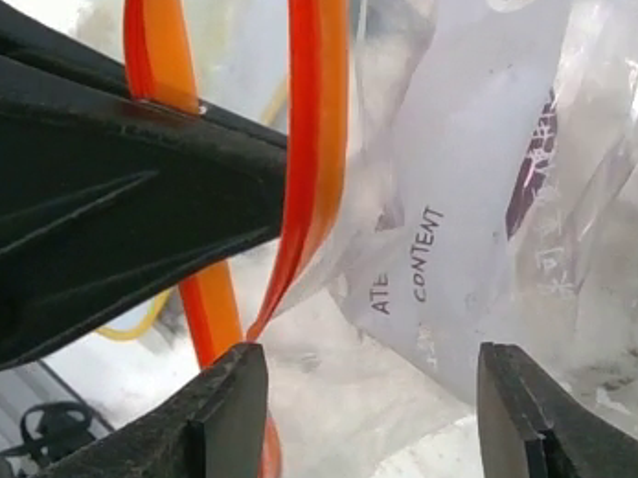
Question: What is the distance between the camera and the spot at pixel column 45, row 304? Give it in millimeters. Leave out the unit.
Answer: 173

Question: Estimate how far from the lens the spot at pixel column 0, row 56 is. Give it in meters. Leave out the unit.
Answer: 0.151

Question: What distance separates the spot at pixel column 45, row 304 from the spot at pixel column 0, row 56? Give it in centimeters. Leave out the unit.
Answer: 5.1

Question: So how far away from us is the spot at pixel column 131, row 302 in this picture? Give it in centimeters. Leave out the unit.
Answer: 17.2

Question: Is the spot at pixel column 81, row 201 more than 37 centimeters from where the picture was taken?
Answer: No

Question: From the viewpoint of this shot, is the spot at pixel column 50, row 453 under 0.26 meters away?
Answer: No

